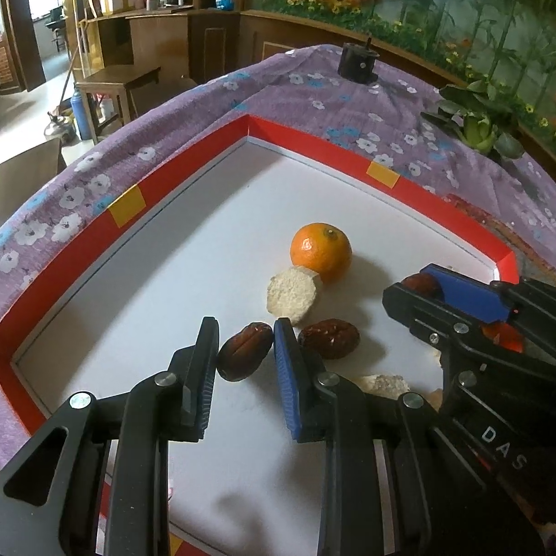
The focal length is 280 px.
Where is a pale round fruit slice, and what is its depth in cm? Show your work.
Pixel: (293, 295)
Endpoints: (268, 282), (314, 303)
Size in the image = sqrt((314 - 268)^2 + (303 - 282)^2) = 51 px
Actual size: about 2.4 cm
Depth = focal length * actual size / size in the image = 280 * 2.4 / 51 = 13.2 cm
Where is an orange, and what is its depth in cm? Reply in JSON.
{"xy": [321, 251], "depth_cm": 13.7}
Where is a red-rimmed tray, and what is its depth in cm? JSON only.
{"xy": [175, 190], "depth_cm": 19.1}
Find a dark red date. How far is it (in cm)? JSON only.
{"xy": [244, 349], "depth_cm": 11.2}
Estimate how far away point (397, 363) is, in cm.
12.9
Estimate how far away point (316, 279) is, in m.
0.127
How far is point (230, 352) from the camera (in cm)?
11.2
